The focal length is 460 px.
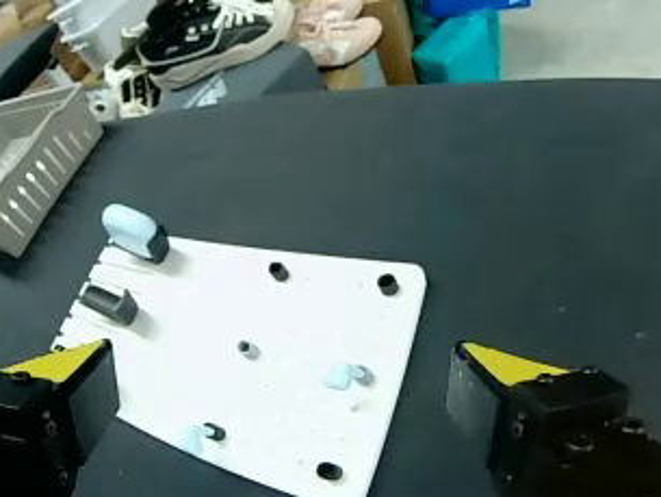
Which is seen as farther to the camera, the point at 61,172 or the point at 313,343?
the point at 61,172

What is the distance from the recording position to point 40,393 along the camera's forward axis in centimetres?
6.6

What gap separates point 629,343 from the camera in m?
0.23

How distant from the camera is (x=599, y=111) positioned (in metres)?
0.32

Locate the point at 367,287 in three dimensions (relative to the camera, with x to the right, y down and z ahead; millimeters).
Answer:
(24, 26, 300)

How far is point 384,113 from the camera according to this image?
39.6 cm

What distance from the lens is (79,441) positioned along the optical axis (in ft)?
0.25

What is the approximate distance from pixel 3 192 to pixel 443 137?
47.7 centimetres

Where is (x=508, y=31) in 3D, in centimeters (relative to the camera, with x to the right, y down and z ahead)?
(72.0, -81.7, 155.2)

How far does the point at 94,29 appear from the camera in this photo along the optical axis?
1444mm

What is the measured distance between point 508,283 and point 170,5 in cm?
80.8

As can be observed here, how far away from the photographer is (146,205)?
436 mm

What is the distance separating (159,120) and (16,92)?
41.62 inches

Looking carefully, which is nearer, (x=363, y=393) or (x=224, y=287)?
(x=363, y=393)

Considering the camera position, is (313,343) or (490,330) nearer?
(490,330)

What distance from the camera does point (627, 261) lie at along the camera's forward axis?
0.825ft

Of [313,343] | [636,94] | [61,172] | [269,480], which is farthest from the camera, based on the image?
[61,172]

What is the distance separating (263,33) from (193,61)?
0.14 m

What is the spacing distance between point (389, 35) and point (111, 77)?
72.4cm

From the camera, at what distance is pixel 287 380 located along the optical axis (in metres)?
0.28

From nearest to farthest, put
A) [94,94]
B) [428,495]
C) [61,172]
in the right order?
[428,495] → [61,172] → [94,94]

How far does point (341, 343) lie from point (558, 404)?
0.22 metres

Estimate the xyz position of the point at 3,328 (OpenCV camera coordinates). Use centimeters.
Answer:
(-35.2, 10.3, 40.4)
